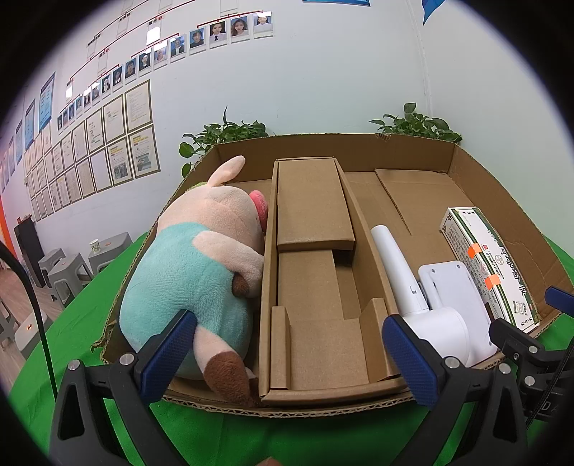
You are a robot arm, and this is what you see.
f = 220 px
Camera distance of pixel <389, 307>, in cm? approximately 12.1 cm
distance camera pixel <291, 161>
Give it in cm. approximately 26.3 cm
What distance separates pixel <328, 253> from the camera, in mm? approximately 191 mm
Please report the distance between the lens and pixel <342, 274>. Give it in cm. approximately 20.4 cm
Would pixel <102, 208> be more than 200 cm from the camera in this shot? no
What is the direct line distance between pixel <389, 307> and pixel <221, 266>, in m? approximately 0.102 m
